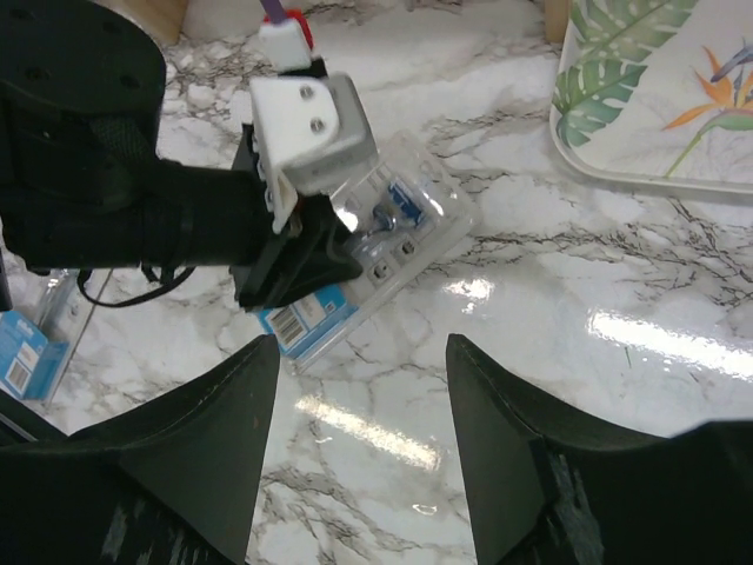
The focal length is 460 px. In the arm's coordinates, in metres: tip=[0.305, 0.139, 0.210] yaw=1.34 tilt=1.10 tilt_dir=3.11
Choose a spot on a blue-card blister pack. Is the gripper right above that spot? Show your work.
Blue-card blister pack: pixel (406, 212)
Where the gripper would land: (469, 361)
Offset right in the image ≈ -0.042 m
Offset up in the image ≈ 0.114 m
Image right, in the arm's axes = (cos(yaw), sin(yaw)) = (cos(1.34), sin(1.34)) = (0.229, 0.973)
Image up, in the arm's axes = (-sin(yaw), cos(yaw)) = (-0.973, 0.229)
Move = offset right × image right + offset up × image up = -0.042 × (0.229, 0.973) + 0.114 × (-0.973, 0.229) = (-0.121, -0.015) m
New position = tip + move = (0.305, 0.139) + (-0.121, -0.015) = (0.184, 0.124) m
Distance to move = √((-0.121)² + (-0.015)²) = 0.122 m
Lined up (within 0.02 m)? 0.122 ≥ 0.02, so no
